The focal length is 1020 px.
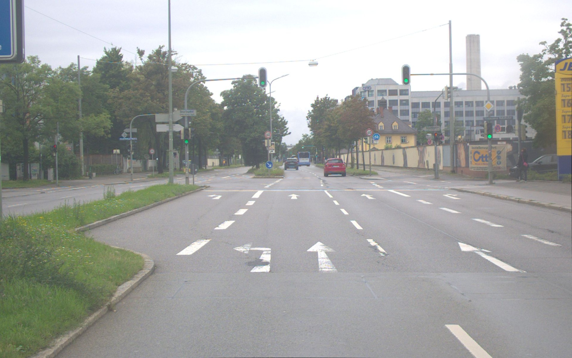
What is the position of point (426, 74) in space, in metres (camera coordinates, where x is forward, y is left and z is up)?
(52.54, -7.34, 5.15)

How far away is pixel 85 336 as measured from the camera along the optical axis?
852 centimetres

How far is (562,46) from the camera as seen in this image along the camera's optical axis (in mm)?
54035

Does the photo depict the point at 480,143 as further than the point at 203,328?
Yes

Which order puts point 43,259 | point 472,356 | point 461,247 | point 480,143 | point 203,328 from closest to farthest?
point 472,356
point 203,328
point 43,259
point 461,247
point 480,143

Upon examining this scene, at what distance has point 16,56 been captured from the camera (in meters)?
12.0

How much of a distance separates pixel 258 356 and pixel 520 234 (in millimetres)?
13532

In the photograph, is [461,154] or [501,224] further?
[461,154]

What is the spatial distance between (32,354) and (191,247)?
10346mm

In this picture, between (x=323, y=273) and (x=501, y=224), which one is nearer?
(x=323, y=273)

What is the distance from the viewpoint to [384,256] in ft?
53.4

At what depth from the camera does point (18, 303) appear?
8.94 meters

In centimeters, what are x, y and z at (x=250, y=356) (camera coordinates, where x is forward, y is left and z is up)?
(803, 26, -141)

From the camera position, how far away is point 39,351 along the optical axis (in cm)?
761

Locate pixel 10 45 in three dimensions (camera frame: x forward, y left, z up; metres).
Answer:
(11.99, 3.22, 1.52)

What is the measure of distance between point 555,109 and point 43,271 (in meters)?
45.4

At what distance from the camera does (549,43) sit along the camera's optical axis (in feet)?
180

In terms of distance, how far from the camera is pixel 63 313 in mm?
8777

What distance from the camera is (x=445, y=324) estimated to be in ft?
31.4

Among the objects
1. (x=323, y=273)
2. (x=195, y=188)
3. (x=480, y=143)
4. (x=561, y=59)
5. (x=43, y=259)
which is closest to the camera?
(x=43, y=259)

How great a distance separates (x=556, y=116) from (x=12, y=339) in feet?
154

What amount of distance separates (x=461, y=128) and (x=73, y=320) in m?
69.3

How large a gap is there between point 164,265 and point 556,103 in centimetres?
4098
